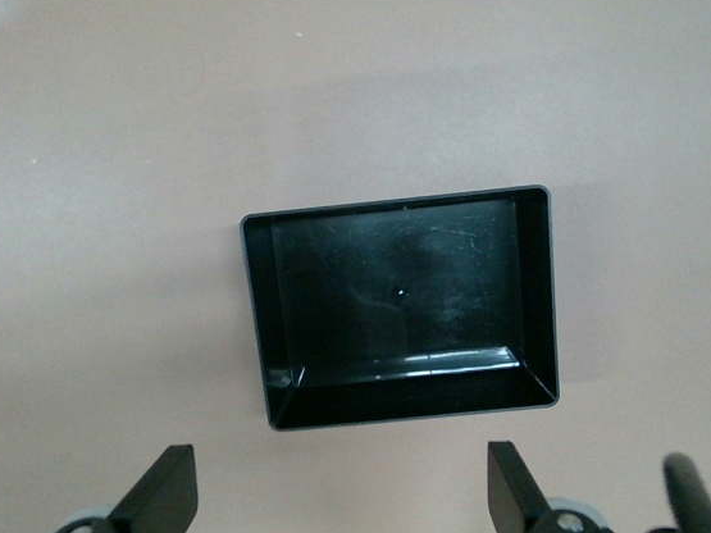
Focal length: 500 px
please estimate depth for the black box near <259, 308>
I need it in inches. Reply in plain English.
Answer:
Measured from the camera, the black box near <259, 308> is 21.7 inches away.
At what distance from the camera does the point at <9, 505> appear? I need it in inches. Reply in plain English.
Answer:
Seen from the camera, the point at <9, 505> lies at a depth of 27.1 inches.
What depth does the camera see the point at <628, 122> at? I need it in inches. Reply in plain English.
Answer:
From the lens, the point at <628, 122> is about 22.6 inches away.
